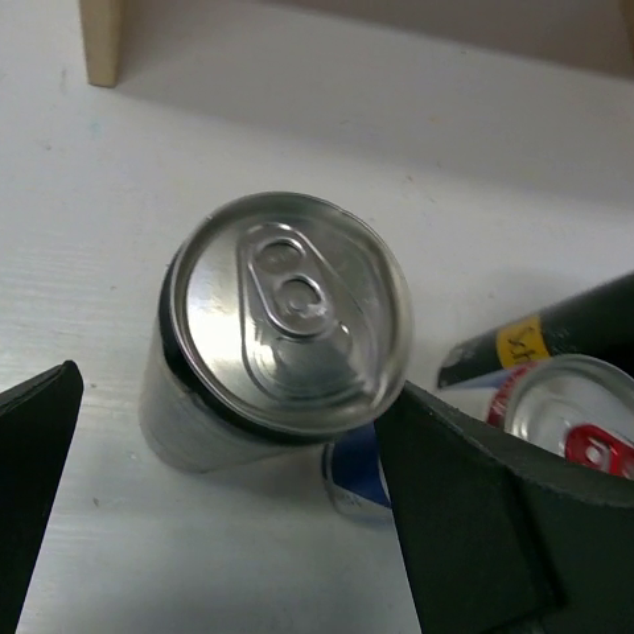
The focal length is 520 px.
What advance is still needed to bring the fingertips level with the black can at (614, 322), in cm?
roughly 2.4 centimetres
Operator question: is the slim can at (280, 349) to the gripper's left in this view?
no
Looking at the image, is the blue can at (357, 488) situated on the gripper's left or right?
right
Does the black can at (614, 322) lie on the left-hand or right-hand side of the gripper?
right
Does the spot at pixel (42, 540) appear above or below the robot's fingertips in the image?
below
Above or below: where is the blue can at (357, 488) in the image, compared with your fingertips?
below
